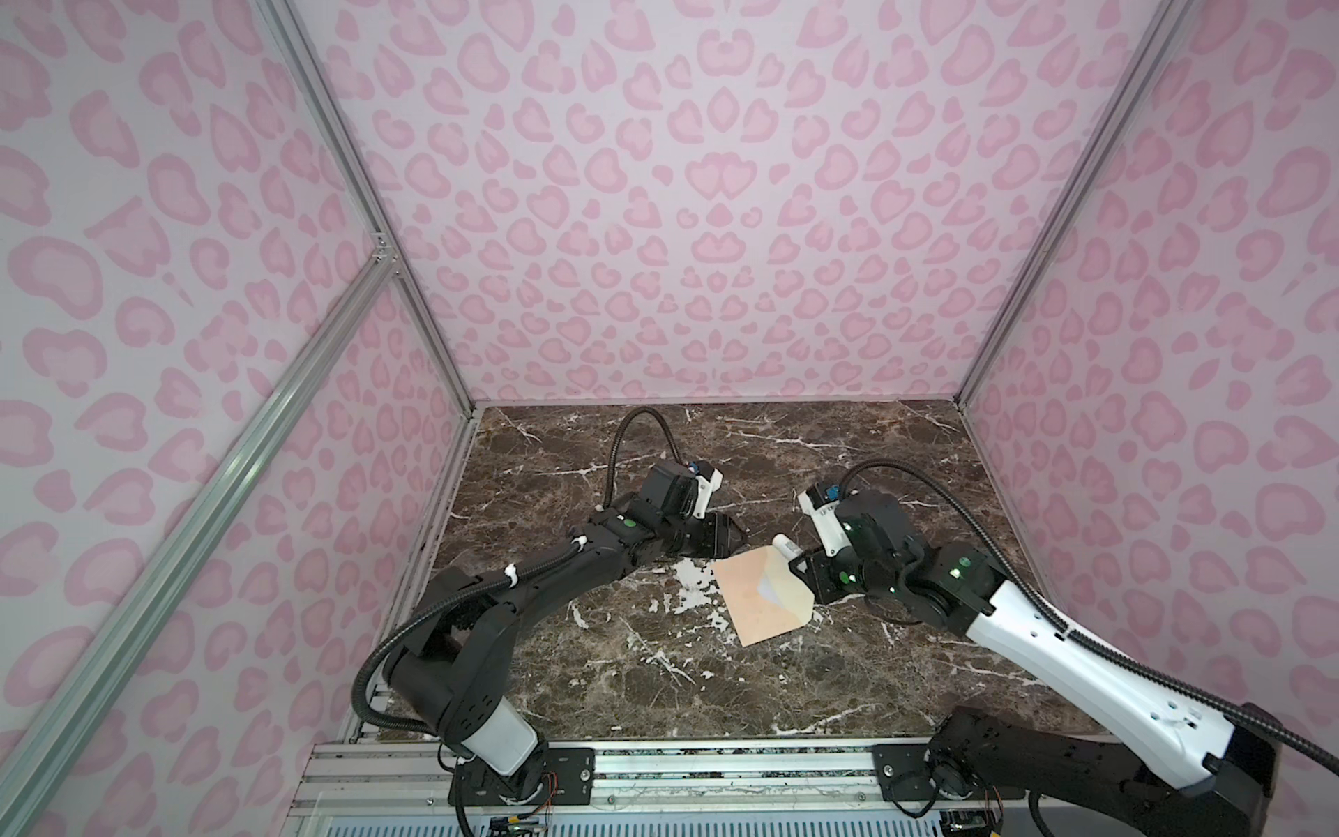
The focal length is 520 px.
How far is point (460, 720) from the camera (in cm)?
44.7
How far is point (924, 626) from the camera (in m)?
0.89
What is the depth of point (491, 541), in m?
1.00
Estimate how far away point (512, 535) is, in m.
1.01
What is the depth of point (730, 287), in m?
1.05
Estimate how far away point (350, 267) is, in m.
0.88
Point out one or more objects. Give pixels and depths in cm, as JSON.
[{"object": "aluminium frame diagonal bar", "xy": [362, 292], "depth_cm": 85.4}]
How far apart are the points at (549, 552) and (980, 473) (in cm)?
93.6
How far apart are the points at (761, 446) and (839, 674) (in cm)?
48.4
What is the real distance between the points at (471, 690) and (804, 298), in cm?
91.3
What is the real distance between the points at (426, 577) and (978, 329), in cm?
122.8
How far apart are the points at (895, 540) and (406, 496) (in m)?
0.93
